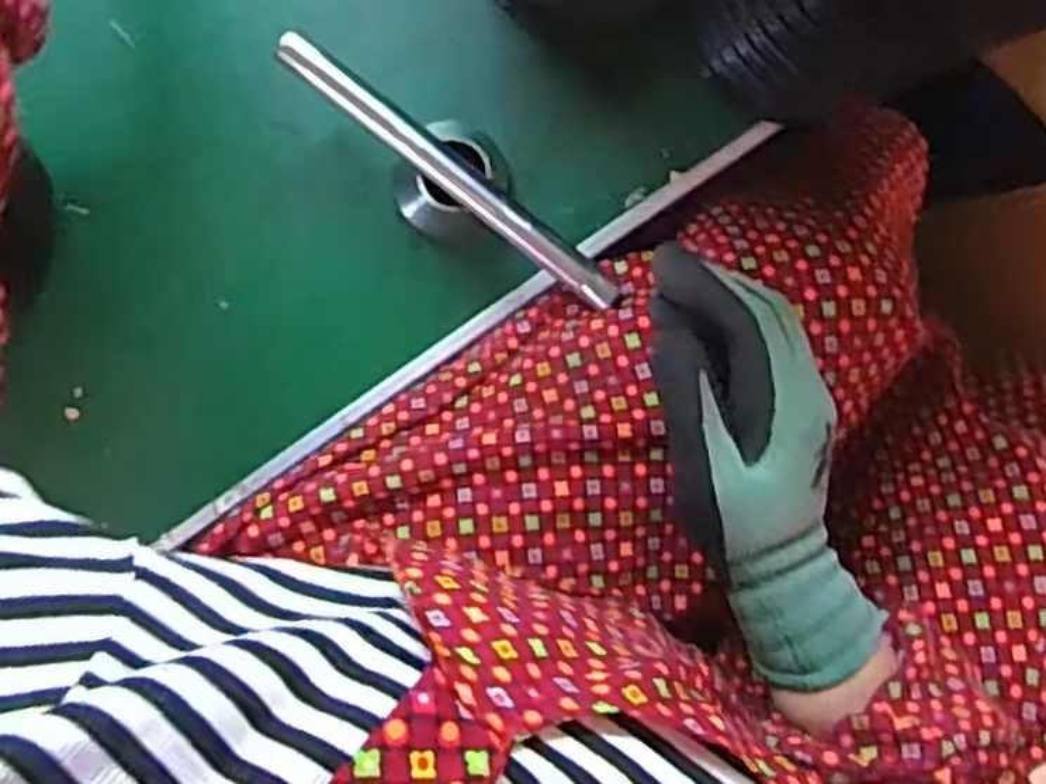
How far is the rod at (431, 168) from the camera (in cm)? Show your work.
Edges: (280, 37), (614, 305)
Real size ≈ 20.9 cm
Size in pixels = sqrt((614 - 280)^2 + (305 - 37)^2) = 428 px
Focal length ≈ 1000 px
Depth = focal length * real size / size in pixels = 1000 * 20.9 / 428 = 48.8 cm
